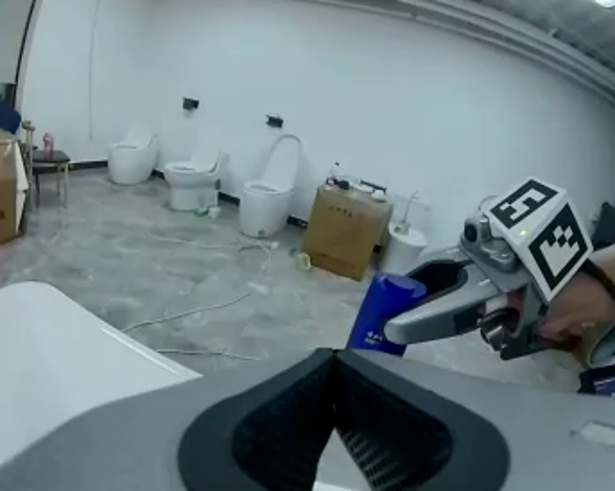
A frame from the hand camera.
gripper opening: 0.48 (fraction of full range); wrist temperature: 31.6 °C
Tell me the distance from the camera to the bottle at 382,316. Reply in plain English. Measured from the camera, the bottle at 382,316 is 0.23m away.
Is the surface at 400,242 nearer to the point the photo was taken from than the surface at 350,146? Yes
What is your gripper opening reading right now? 0.48 of full range
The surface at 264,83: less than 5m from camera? Yes
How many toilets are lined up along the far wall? There are three toilets along the far wall.
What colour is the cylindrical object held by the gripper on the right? It is blue.
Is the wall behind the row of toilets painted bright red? No, the wall behind the toilets is white.
